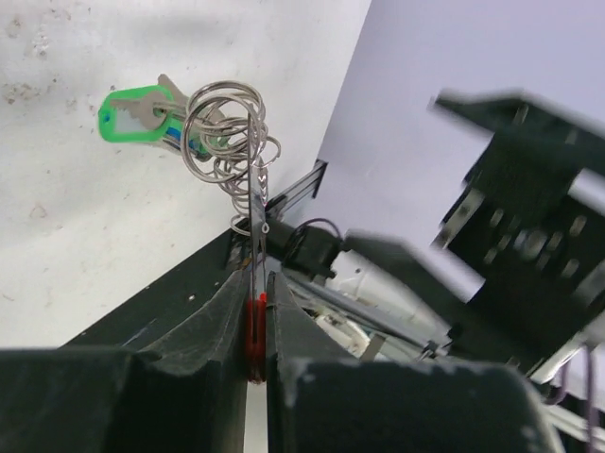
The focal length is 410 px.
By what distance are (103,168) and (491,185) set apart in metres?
0.261

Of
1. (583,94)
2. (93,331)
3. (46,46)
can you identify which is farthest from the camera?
(583,94)

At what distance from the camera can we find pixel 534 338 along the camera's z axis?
9.35 inches

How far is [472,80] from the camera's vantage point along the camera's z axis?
0.764 m

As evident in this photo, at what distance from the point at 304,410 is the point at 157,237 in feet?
1.325

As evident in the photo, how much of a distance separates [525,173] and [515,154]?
0.038 ft

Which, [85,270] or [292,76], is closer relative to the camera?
[85,270]

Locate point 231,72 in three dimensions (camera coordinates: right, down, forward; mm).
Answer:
(-70, -150, 394)

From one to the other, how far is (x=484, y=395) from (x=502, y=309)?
242 mm

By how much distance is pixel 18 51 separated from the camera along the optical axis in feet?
0.645

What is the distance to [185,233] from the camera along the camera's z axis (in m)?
0.460

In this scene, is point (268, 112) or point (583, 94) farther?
point (583, 94)

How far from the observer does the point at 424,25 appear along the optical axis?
76.0 centimetres

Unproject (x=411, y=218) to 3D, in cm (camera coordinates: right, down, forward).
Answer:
(23.3, -1.7, 90.1)

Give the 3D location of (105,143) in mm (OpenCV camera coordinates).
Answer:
(-140, -59, 280)

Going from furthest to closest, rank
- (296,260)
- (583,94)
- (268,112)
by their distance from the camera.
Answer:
(583,94), (296,260), (268,112)

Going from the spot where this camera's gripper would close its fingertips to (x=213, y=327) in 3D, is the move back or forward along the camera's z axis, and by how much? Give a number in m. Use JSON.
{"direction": "back", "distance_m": 0.059}

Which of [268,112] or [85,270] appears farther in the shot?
[268,112]

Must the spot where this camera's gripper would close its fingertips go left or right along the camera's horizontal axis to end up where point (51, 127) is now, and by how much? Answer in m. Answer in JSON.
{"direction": "left", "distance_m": 0.135}

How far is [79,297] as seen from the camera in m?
0.333

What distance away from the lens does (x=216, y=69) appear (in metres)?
0.369

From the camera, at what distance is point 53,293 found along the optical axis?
0.299 meters

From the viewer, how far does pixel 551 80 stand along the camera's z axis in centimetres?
72.1

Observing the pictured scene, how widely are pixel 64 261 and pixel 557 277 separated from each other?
32.6 cm

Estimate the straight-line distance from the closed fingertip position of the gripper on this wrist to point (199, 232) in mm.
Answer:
363

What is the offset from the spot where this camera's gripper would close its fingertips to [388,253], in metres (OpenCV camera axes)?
(0.065, -0.003, 0.094)

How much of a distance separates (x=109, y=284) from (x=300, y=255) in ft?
1.062
